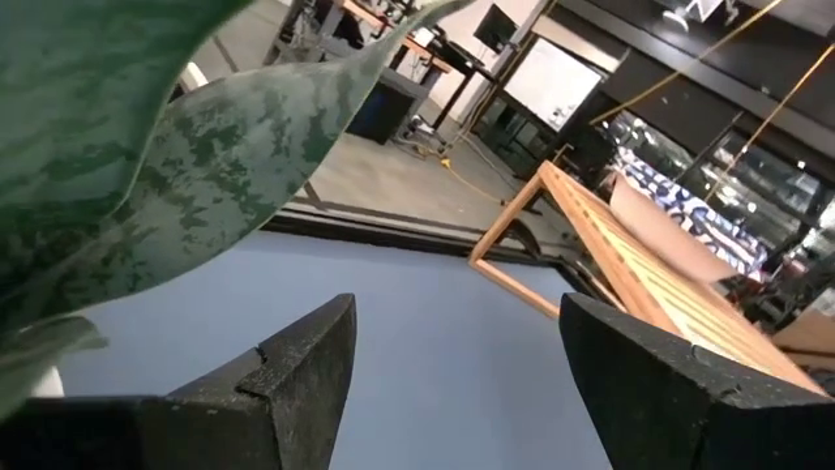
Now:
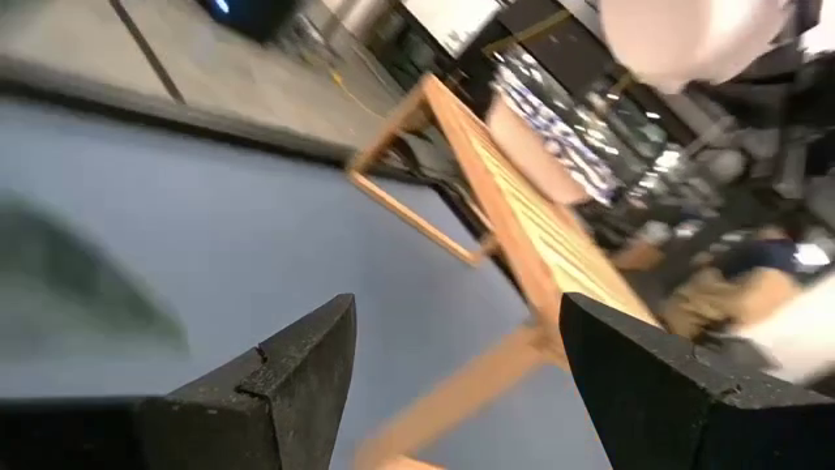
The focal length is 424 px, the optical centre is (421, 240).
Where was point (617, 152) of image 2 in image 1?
[756, 207]
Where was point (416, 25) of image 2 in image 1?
[520, 107]
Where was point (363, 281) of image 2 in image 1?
[492, 368]
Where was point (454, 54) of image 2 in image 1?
[558, 128]
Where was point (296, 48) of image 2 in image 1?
[409, 141]
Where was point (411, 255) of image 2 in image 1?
[537, 338]
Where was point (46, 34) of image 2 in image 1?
hidden
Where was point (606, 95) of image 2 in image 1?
[737, 151]
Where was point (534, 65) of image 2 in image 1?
[644, 128]
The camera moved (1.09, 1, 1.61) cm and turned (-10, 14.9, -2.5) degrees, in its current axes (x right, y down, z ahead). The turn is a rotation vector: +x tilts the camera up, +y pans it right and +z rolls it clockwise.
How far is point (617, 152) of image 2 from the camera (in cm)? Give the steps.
In image 1: (756, 207)
Lens distortion: small
Without the rotation = (756, 207) rotated by (10, -14.9, 2.5) degrees = (612, 152)
Disparity in x = 612 - 617 = -5 px, too small to triangulate
Depth by eye: about 277.7 cm
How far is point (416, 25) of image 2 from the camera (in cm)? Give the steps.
In image 1: (520, 107)
Lens distortion: small
Without the rotation = (520, 107) rotated by (10, -14.9, 2.5) degrees = (418, 27)
Disparity in x = 418 - 416 = 2 px, too small to triangulate
Depth by eye: about 296.3 cm
